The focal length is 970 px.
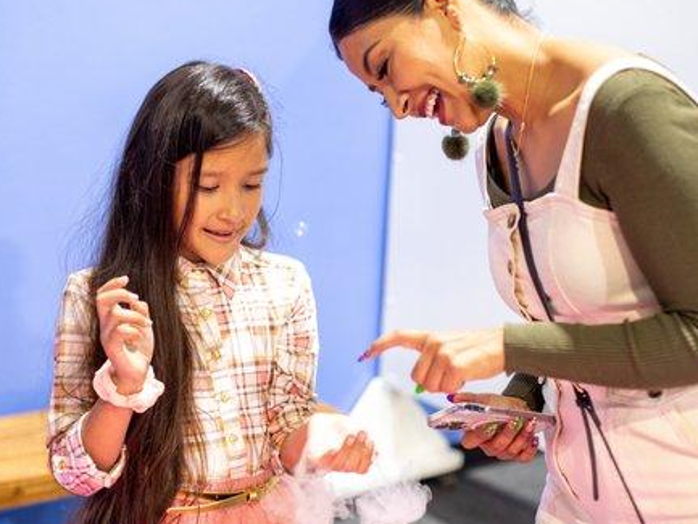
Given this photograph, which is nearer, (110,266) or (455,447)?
(110,266)

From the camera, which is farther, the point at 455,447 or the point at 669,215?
the point at 455,447

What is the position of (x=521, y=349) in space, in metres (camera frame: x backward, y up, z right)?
(-1.13, -0.10, 0.20)

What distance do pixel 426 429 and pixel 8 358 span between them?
5.18 ft

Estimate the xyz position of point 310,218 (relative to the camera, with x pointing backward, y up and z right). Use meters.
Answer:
(-3.39, 0.15, -0.14)

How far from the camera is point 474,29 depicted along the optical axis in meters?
1.31

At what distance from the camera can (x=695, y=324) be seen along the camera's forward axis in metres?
1.09

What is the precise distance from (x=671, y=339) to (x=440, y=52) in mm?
489

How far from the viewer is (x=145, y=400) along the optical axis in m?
1.20

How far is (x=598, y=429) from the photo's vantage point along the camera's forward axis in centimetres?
128

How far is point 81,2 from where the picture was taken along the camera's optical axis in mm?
2726

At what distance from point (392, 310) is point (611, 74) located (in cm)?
257

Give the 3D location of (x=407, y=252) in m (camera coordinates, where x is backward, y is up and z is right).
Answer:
(-3.63, 0.04, 0.22)

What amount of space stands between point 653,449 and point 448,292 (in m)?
2.32

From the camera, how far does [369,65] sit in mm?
1364

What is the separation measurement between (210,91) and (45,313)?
159 centimetres

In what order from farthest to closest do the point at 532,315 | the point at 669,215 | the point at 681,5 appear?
1. the point at 681,5
2. the point at 532,315
3. the point at 669,215

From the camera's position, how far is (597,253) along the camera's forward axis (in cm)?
118

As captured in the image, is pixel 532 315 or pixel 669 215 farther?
pixel 532 315

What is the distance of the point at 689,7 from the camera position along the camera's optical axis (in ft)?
8.87

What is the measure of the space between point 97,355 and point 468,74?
0.65m

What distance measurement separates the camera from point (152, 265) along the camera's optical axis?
143 centimetres

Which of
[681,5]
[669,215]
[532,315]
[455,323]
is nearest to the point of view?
[669,215]
